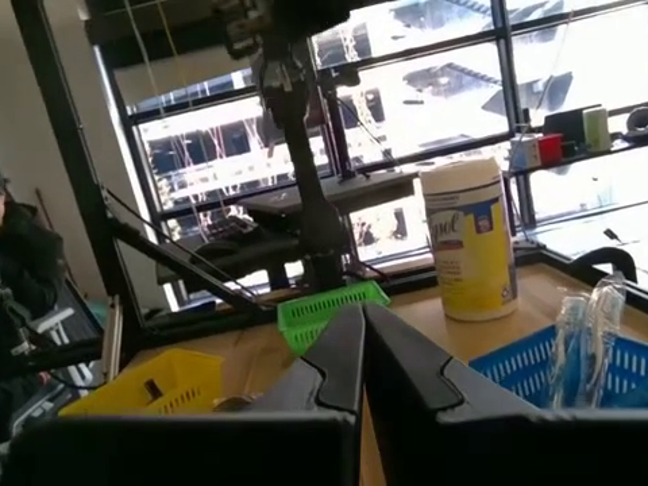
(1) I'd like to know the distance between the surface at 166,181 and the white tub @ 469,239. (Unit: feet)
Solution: 10.9
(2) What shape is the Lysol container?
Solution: It is a cylinder.
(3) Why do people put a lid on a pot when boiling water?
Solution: To make it boil faster
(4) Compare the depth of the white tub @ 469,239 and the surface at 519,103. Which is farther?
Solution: surface at 519,103
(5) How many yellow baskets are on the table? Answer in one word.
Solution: One
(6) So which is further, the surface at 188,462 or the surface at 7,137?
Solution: surface at 7,137
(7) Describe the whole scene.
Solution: A gripper points out over a brown tabletop that holds colourful plastic baskets and a Lysol container. A dark robot arm stands behind them, in front of large windows with bright daylight outside. Part of a person in dark clothing can be seen at the left edge.
